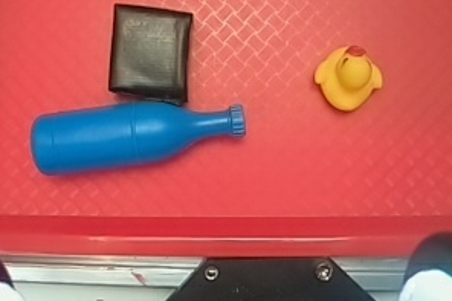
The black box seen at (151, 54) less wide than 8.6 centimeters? yes
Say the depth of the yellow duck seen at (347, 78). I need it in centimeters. about 27 centimeters
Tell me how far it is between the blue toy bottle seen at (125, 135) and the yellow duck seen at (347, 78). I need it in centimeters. about 12 centimeters
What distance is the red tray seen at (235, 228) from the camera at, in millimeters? about 272 millimeters
